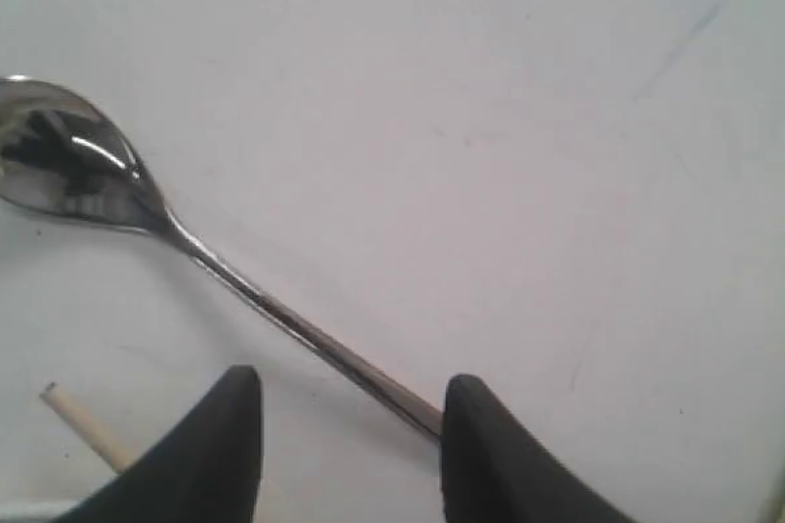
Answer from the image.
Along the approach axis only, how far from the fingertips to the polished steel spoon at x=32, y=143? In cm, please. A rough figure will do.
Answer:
Around 5 centimetres.
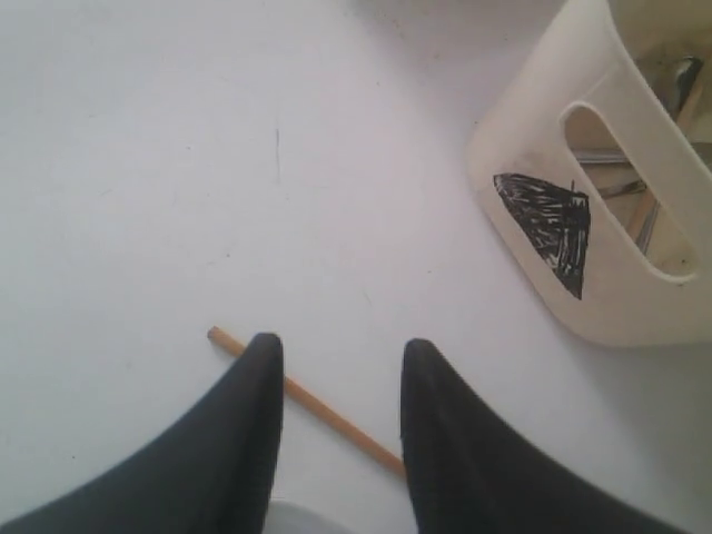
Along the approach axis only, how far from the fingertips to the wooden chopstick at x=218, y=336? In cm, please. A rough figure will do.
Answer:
Around 14 centimetres.
